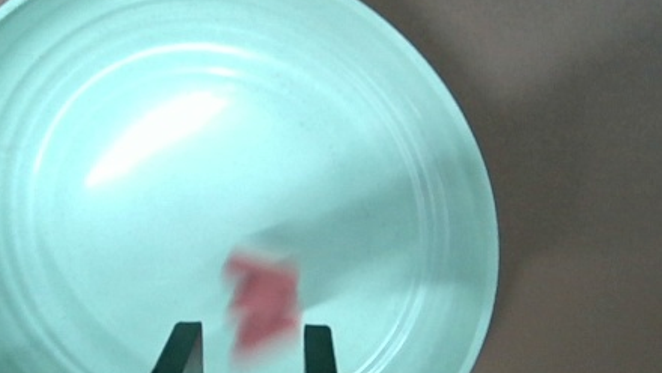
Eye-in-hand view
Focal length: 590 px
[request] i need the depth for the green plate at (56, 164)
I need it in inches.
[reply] 8
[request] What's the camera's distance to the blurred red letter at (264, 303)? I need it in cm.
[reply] 22
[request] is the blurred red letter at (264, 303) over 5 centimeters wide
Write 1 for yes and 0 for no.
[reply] 0
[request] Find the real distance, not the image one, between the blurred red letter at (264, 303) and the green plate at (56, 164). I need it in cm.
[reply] 9
